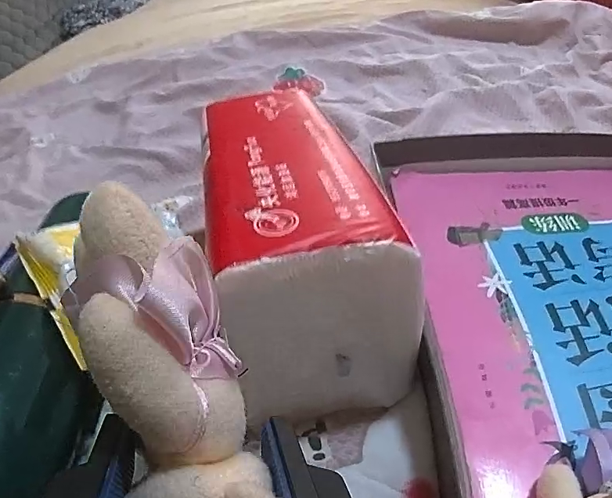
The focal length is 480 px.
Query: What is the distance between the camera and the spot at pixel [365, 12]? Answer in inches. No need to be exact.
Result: roughly 32 inches
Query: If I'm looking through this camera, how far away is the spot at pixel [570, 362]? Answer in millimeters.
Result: roughly 206 millimeters
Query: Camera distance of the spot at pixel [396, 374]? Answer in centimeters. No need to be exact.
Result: roughly 19 centimeters
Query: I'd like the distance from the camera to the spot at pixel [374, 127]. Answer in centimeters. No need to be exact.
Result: roughly 39 centimeters
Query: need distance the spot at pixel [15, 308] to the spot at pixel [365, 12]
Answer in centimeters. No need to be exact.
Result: roughly 81 centimeters
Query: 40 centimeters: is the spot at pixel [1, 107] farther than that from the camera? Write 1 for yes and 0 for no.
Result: 1
